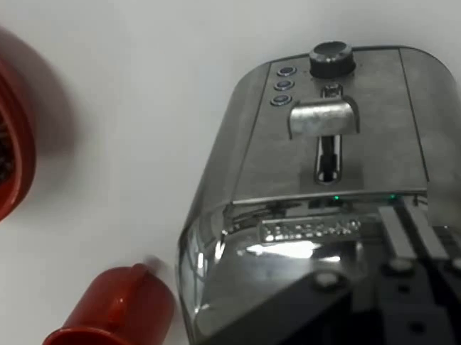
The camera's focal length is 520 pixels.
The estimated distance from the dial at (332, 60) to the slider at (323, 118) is 2.8 in.
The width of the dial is 0.9 in.
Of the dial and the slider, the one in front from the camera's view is the slider.
